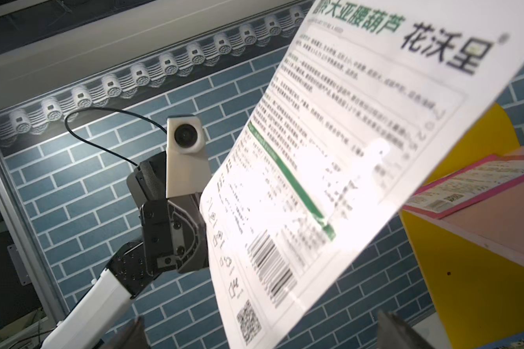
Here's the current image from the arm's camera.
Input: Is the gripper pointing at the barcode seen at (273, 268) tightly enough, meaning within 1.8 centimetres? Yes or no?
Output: Yes
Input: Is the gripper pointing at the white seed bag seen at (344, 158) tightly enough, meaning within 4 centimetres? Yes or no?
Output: No
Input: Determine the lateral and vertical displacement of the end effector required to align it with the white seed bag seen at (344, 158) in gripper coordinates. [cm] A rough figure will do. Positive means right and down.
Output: 3, -5
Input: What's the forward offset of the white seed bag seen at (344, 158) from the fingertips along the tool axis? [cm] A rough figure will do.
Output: 3
